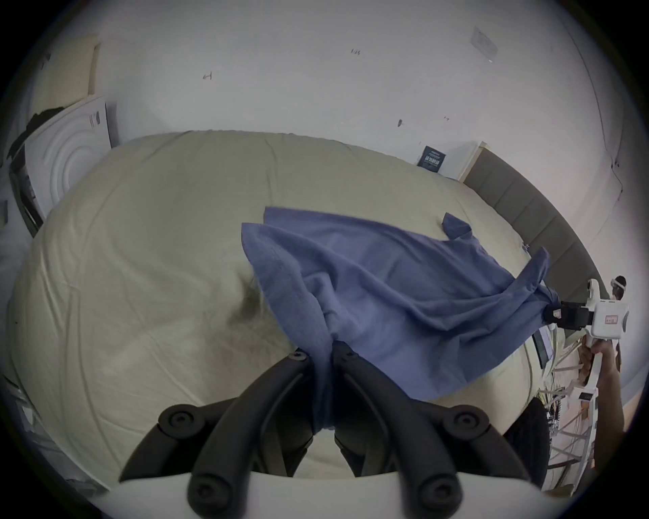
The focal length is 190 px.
The z-distance from the camera to the spot at [289, 100] is 66.4 centimeters.
The camera's distance to the spot at [348, 126] comes out to 78.5 centimeters.
The depth of the spot at [349, 120] is 76.4 centimeters.
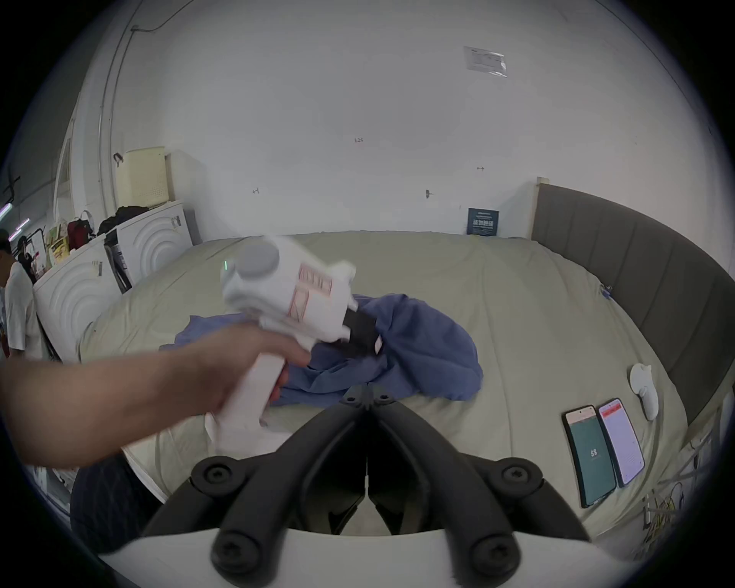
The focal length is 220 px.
The z-distance from the camera to the spot at [498, 284] is 51.9 centimeters.
The camera's distance to the spot at [252, 204] comes out to 113.0 centimeters.
The depth of the spot at [497, 258] is 66.3 centimeters.
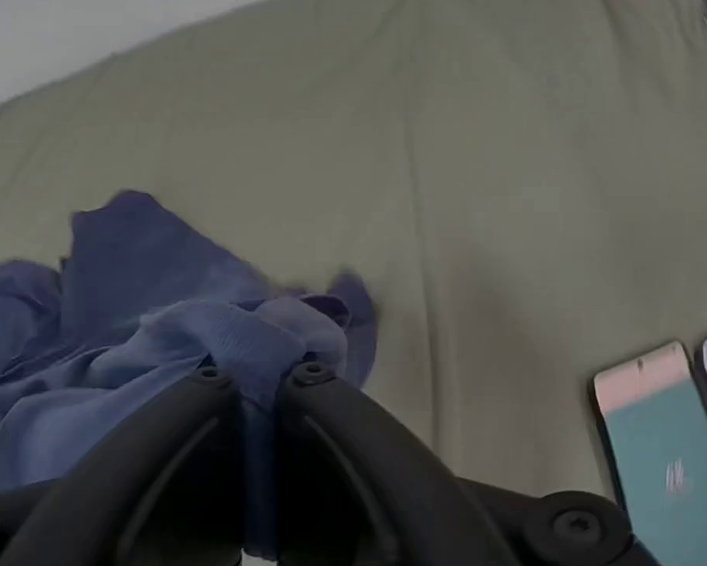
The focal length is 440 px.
The z-distance from the camera to the spot at [252, 100] is 54.8 centimeters.
The camera's distance to the spot at [582, 44] comes out to 44.5 centimeters.
The depth of the spot at [153, 40] is 84.4 centimeters.
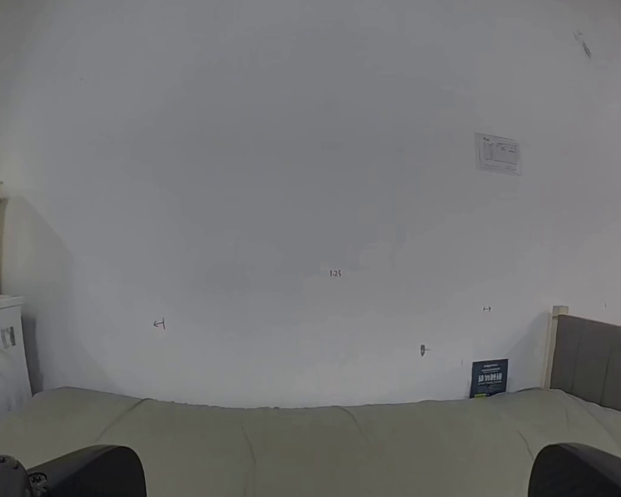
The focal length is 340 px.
The z-distance from the camera to the spot at [434, 289] is 119.2 centimeters.
The camera's distance to the spot at [344, 199] comes out to 119.7 centimeters.
The depth of the spot at [618, 433] is 58.7 centimeters.
